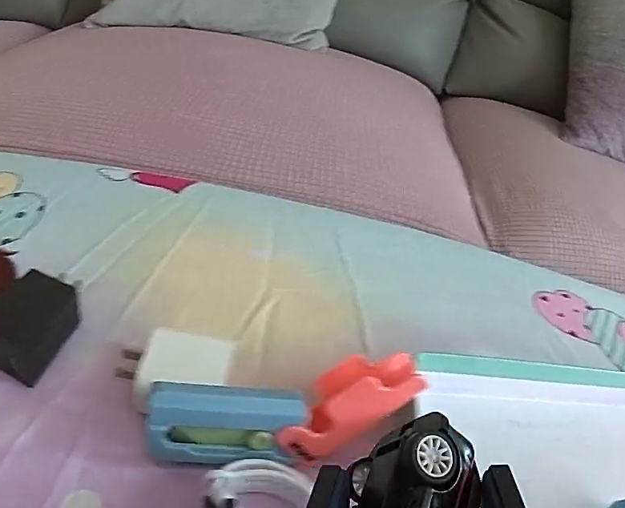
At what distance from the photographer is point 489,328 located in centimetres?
30.8

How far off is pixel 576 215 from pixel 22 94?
650 mm

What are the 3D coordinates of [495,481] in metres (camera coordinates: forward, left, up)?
(0.094, -0.039, -0.049)

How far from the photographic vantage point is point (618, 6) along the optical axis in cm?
72.0

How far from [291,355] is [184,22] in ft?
2.113

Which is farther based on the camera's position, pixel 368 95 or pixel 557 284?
pixel 368 95

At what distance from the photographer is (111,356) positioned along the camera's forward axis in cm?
23.8

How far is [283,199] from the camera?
39.0 cm

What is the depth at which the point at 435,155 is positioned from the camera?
561 millimetres

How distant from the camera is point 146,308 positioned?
0.876 ft

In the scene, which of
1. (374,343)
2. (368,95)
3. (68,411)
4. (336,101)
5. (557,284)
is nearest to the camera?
(68,411)

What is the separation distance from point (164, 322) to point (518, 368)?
0.196m

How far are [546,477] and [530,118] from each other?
0.719m

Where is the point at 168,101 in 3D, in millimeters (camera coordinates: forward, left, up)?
(497, 157, 167)

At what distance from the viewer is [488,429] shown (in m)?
0.240

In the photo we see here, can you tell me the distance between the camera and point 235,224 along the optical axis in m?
0.342

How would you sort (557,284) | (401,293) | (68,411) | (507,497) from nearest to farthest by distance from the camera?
1. (507,497)
2. (68,411)
3. (401,293)
4. (557,284)

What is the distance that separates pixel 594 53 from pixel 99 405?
0.887 m

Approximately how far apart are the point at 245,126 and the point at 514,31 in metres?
0.629

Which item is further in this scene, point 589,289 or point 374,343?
point 589,289

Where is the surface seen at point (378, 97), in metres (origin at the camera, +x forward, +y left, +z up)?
(0.653, -0.082, 0.218)

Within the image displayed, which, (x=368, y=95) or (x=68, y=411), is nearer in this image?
(x=68, y=411)

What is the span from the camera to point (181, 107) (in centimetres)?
48.8
